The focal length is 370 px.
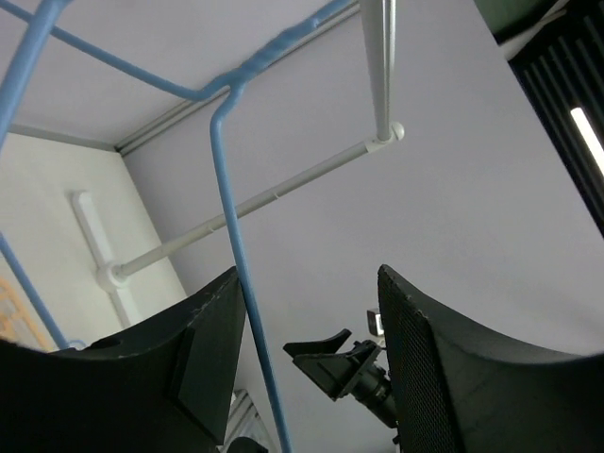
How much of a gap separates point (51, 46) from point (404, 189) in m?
0.730

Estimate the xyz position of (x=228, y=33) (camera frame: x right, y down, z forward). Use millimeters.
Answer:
(-162, -402, 760)

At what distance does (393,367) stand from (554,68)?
321.6 cm

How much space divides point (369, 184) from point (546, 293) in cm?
47.0

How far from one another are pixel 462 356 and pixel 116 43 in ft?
2.499

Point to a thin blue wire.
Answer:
(226, 190)

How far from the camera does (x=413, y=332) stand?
9.4 centimetres

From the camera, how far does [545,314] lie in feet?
2.717

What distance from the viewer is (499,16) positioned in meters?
2.054

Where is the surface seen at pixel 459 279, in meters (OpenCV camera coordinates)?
(0.357, 0.124, 0.861)

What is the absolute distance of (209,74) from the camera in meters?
0.876

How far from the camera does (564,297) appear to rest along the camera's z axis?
817 millimetres

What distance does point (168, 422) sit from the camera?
0.072m

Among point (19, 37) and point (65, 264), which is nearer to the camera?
point (19, 37)

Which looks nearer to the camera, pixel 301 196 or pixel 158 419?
pixel 158 419

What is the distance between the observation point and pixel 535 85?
2.860m

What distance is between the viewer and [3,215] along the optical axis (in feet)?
1.935

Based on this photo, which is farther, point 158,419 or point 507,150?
point 507,150
